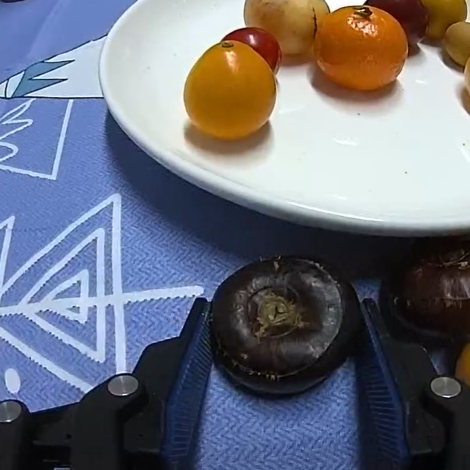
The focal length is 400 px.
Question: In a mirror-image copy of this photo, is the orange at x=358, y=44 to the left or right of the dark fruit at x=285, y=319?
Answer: left

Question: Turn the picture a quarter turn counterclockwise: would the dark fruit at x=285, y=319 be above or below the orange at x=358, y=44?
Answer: below

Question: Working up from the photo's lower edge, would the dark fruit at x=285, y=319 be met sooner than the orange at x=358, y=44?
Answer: yes

